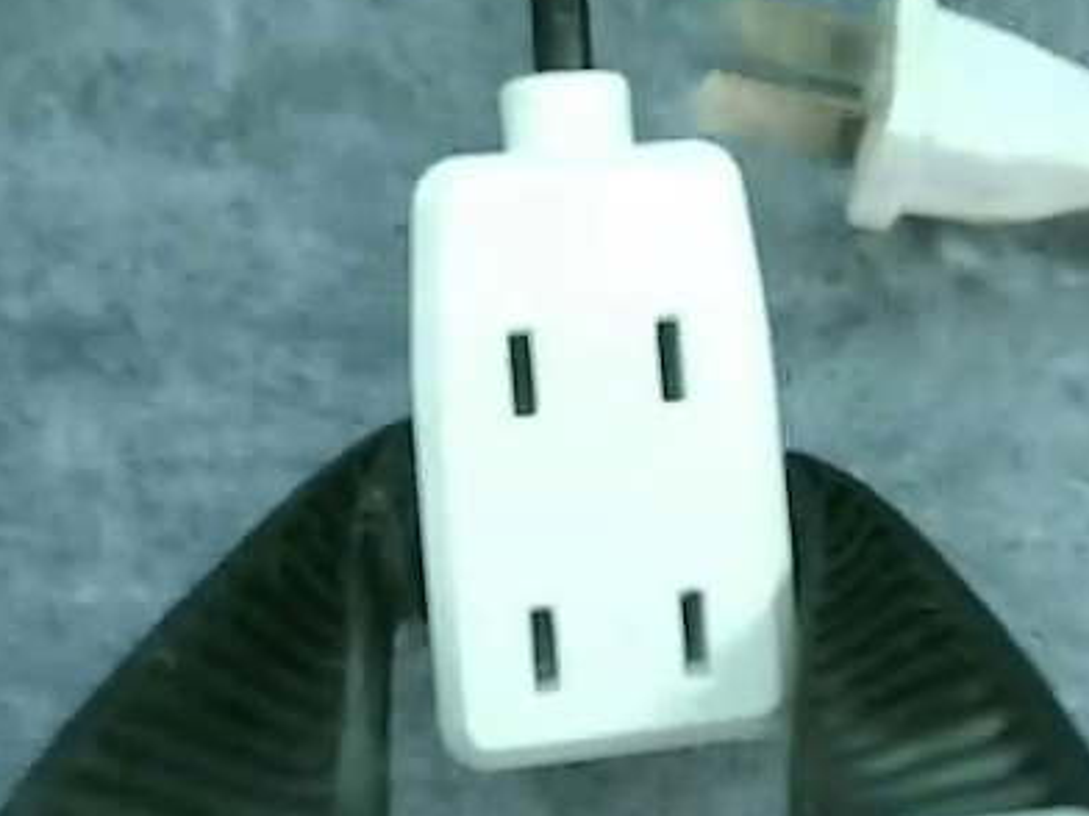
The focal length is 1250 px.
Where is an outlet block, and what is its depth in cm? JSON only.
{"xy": [601, 373], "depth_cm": 11.3}
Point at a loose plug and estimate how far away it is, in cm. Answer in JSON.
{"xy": [984, 123], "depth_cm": 14.0}
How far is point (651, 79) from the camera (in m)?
0.16
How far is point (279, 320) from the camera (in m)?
0.16
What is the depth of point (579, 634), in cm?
11.0
